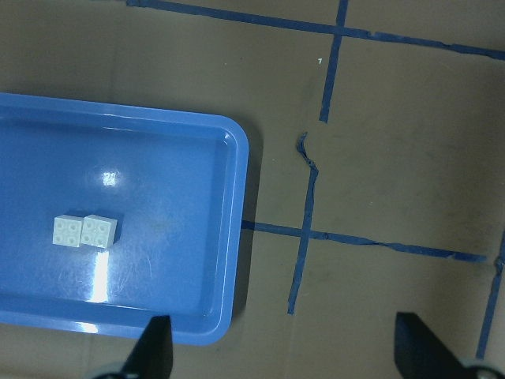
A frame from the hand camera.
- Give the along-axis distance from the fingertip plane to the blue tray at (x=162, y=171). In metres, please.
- About 0.291 m.
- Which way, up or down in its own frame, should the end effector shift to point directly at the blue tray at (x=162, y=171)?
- Up.
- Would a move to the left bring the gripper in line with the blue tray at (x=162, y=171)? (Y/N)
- Y
